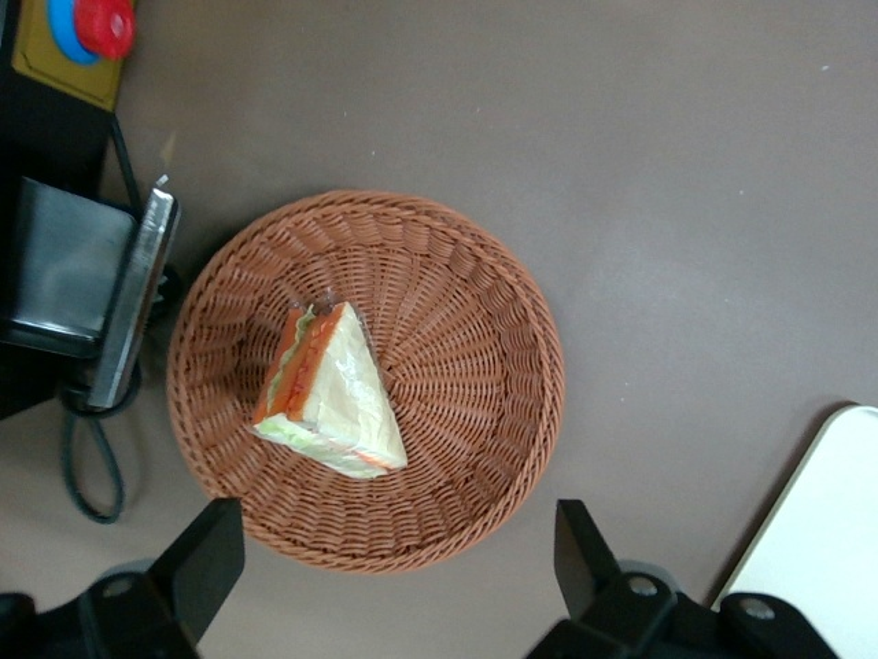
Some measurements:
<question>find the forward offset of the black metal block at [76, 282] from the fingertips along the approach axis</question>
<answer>0.224 m</answer>
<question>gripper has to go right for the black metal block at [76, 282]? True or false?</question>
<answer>false</answer>
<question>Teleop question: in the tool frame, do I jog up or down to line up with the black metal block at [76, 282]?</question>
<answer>up</answer>
